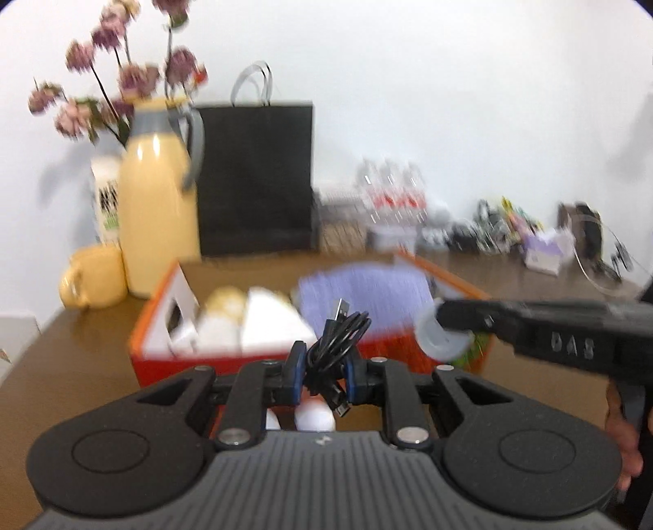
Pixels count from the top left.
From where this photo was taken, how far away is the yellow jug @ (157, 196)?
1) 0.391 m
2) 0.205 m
1) 0.391 m
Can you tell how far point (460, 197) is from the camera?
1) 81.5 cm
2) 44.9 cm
1) 81.5 cm
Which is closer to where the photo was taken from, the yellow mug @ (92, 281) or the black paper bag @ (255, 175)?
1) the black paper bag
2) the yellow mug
2) the yellow mug
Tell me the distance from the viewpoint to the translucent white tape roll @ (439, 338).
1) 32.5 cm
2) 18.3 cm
2) 18.3 cm
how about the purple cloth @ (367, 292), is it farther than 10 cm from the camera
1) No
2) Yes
2) Yes
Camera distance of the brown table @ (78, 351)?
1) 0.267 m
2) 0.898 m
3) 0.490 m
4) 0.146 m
1) 0.267 m
